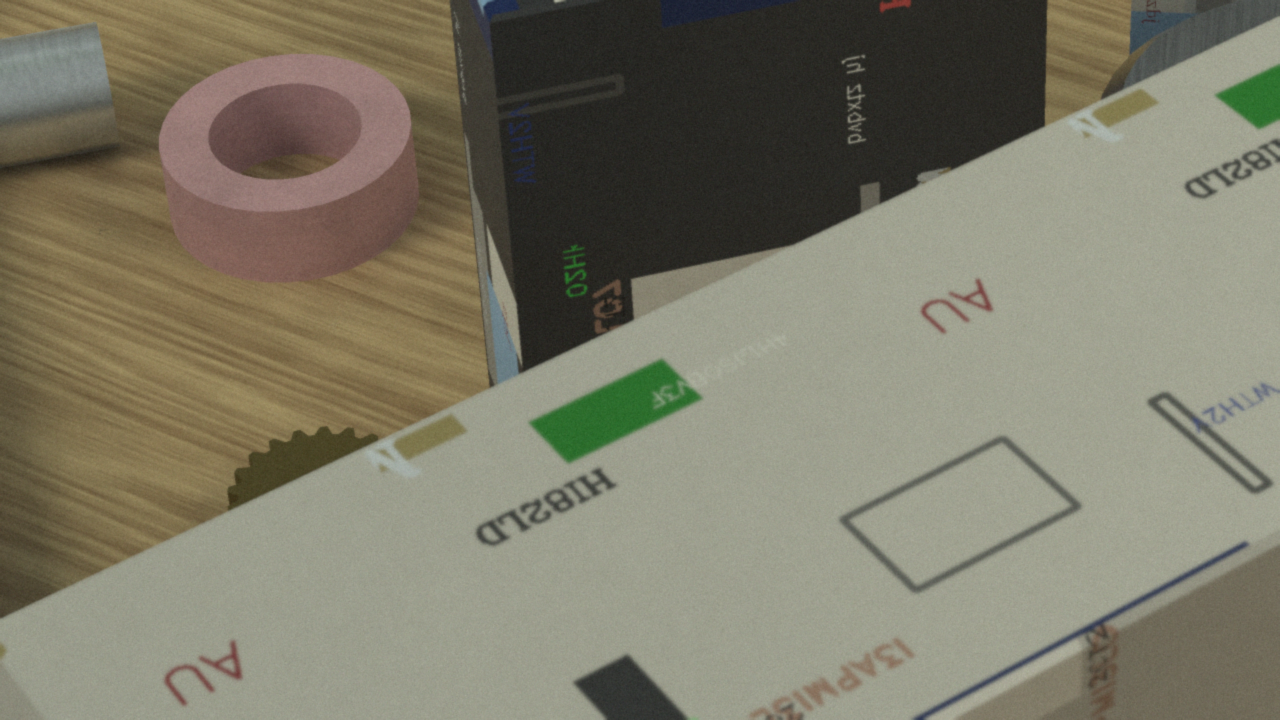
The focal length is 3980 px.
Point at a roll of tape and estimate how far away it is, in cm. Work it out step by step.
Pixel: (297, 210)
Edge pixels: (165, 182), (414, 153)
Span in pixels = sqrt((414 - 165)^2 + (182 - 153)^2) = 251 px
Physical span: about 5.2 cm
Distance from the camera = focal length * physical span / span in pixels = 3980 * 5.2 / 251 = 82.5 cm
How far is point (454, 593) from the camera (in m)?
0.341
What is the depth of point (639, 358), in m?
0.362
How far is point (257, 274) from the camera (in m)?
0.819
